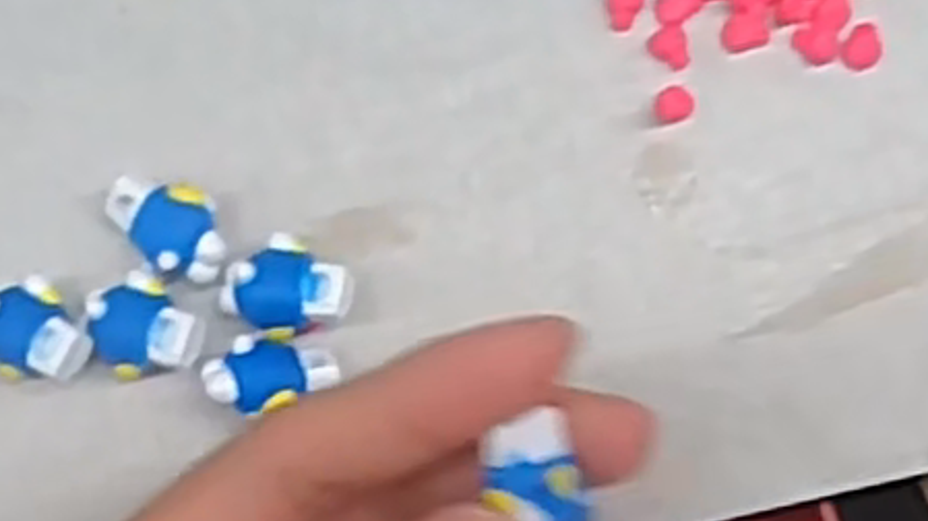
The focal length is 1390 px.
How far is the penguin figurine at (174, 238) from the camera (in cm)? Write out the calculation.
Edges: (106, 215), (218, 215)
Real span ≈ 1.9 cm
Apparent span = 218 − 106 = 112 px
Distance = focal length × real span / apparent span = 1390 × 1.9 / 112 = 23.6 cm
